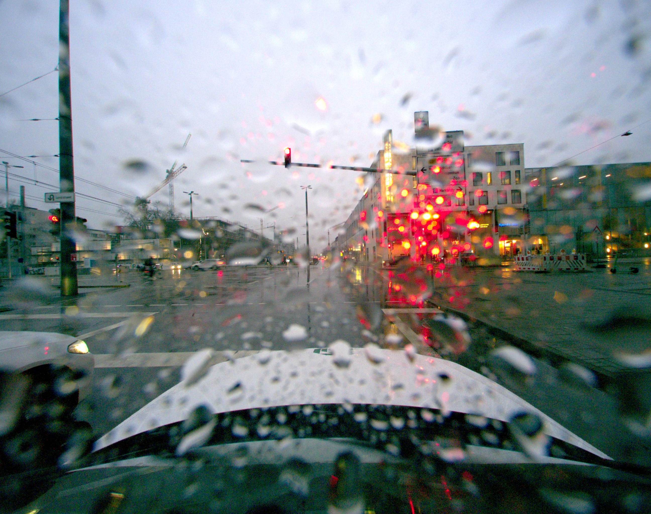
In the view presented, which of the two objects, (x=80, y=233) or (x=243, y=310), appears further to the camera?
(x=80, y=233)

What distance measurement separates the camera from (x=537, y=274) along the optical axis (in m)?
13.6

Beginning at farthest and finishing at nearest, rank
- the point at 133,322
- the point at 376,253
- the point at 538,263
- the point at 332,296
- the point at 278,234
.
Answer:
the point at 376,253 → the point at 278,234 → the point at 538,263 → the point at 332,296 → the point at 133,322

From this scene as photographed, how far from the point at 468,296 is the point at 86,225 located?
15595 mm

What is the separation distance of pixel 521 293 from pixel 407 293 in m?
3.77

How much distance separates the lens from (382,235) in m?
45.6

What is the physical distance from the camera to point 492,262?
926 inches

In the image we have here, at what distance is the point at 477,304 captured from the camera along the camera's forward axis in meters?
6.99

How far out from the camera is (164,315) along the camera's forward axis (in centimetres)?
657

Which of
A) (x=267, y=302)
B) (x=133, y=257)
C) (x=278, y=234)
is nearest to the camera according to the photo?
(x=267, y=302)

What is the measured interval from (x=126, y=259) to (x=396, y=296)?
81928 millimetres

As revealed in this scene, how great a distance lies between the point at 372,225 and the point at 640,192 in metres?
50.7

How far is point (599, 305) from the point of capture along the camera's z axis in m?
5.98

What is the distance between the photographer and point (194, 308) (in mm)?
7169

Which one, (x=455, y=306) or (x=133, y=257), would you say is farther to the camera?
(x=133, y=257)

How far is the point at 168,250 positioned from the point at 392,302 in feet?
260

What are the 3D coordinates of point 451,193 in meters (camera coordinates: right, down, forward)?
(5.20, -2.62, 10.45)

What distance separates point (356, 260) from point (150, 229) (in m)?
64.9

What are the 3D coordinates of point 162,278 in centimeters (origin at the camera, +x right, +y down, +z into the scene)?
(-1285, 176, 1874)

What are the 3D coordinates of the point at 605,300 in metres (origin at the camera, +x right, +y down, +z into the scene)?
(7.31, 1.17, 6.48)

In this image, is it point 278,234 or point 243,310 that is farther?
point 278,234

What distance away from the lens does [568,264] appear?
1471 centimetres

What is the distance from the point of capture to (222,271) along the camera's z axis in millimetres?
34609
